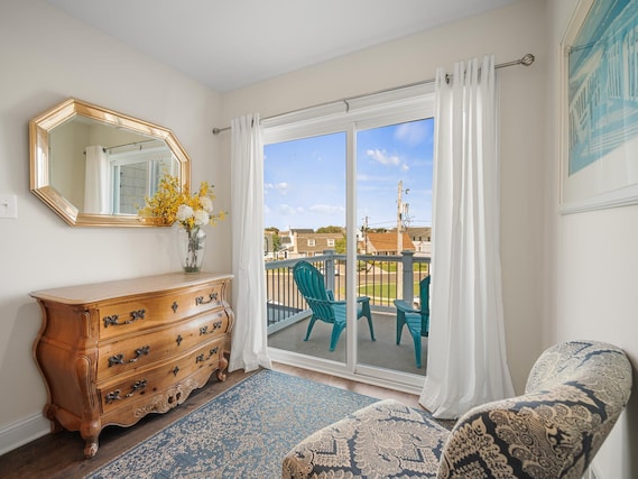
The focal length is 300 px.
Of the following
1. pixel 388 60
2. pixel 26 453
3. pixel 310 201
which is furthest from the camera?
pixel 310 201

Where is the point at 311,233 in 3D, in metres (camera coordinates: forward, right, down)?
(2.81, -0.08, -0.05)

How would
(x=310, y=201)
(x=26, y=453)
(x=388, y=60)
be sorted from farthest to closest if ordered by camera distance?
(x=310, y=201), (x=388, y=60), (x=26, y=453)

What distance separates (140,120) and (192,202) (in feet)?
2.36

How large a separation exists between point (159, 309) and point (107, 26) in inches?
77.6

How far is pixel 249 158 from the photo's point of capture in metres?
2.70

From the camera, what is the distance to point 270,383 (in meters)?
2.41

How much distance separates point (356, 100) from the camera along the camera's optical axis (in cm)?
238

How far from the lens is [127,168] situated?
2225mm

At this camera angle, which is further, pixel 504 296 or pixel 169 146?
pixel 169 146

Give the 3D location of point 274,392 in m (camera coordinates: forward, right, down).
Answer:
(2.27, -0.34, 1.15)

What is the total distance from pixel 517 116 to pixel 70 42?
114 inches

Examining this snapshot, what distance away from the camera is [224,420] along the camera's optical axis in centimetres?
191

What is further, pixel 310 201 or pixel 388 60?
pixel 310 201

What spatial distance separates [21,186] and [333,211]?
6.85ft

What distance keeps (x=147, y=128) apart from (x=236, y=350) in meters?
2.01

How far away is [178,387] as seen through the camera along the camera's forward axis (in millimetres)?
2009

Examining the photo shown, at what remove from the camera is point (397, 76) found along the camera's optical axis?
2.28m

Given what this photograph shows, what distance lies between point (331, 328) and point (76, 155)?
7.79 ft

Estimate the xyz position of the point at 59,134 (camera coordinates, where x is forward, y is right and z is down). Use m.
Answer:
(1.84, -1.63, -0.66)

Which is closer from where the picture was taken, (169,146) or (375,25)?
(375,25)

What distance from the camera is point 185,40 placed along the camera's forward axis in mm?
2226

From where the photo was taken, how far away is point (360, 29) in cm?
215
